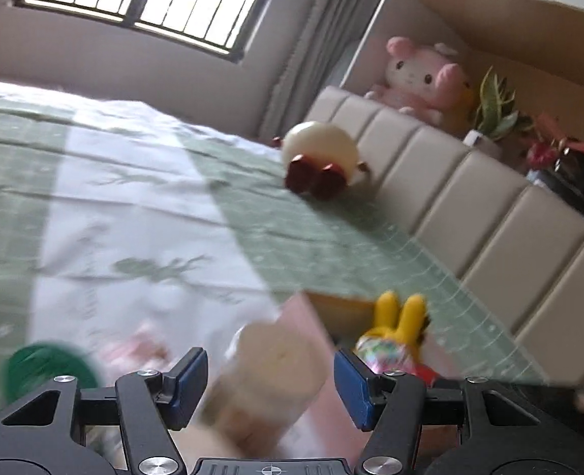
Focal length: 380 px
The spot at pixel x=40, y=188 is at a depth of 0.48 meters.
Weighing the spot at pixel x=189, y=65 against the pink plush @ x=421, y=75 for camera distance, the nearer is the pink plush @ x=421, y=75.
By my estimate, the padded headboard @ x=497, y=213 is 0.76 meters from the camera.
The spot at pixel x=170, y=37 is at a depth of 1.81 meters.
The estimated depth of the blurred beige soft toy @ x=269, y=375 from the camera is 0.24 meters.
Measured point to point, the spot at pixel x=558, y=169 and the spot at pixel x=170, y=37 are 1.92 meters apart.
